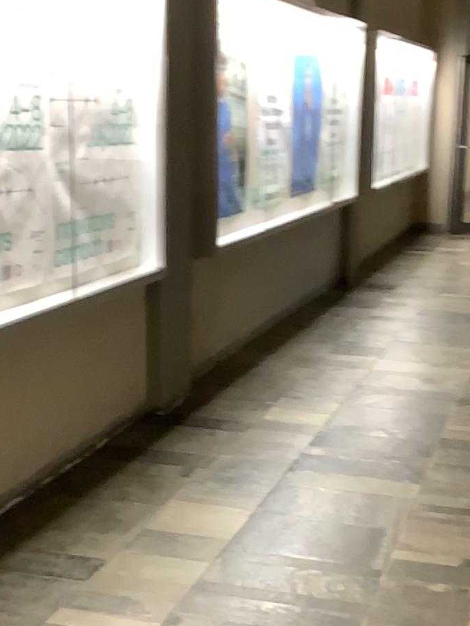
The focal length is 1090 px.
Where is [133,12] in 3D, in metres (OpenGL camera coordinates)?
(-0.44, 1.31, -4.81)

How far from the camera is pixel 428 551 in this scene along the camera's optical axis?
12.6ft

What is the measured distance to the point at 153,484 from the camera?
14.8 ft

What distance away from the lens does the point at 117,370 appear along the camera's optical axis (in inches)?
196

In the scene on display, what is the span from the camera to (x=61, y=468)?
4530 millimetres

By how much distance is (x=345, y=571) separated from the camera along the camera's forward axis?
3.65 m

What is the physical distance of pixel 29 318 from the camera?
417 centimetres

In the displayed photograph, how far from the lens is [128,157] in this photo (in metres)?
4.90

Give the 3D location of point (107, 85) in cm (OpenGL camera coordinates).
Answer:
(-54, 96, -464)

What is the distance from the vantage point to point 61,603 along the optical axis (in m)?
3.39

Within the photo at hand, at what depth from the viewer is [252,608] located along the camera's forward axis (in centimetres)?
337
